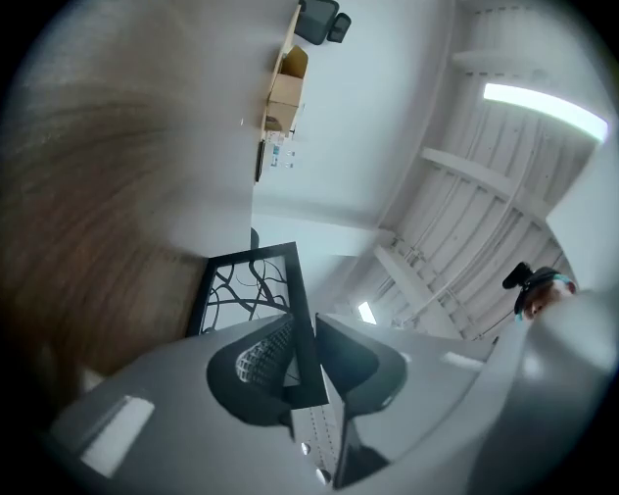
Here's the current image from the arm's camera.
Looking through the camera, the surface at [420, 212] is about 1.7 m away.
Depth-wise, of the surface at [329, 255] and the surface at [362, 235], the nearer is the surface at [362, 235].
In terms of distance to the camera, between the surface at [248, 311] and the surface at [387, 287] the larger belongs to the surface at [387, 287].
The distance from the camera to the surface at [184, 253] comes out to 0.1 m.
